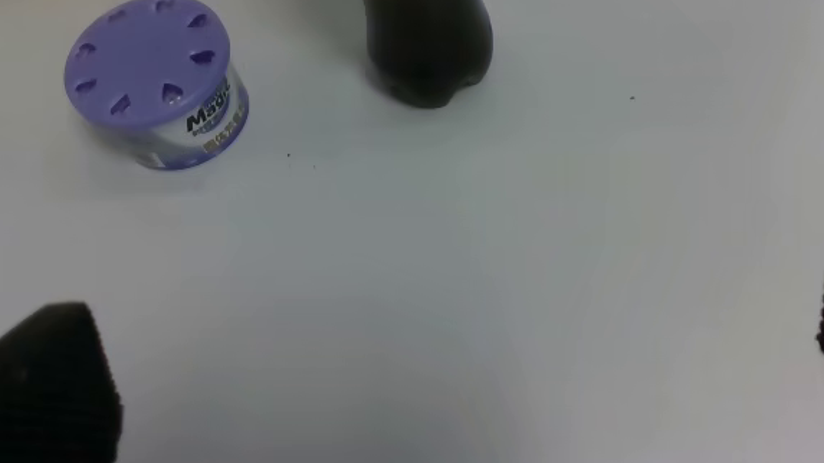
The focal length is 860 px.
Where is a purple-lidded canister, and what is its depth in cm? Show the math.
Position in the image: (151, 79)
Edge pixels: (127, 4), (182, 169)
Apparent size = sqrt((182 - 127)^2 + (169 - 4)^2) = 174 px
True size: about 8.7 cm
Depth = focal length * true size / apparent size = 860 * 8.7 / 174 = 43.0 cm
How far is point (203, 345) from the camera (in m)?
0.388
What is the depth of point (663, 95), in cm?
44.3
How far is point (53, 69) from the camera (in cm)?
48.9
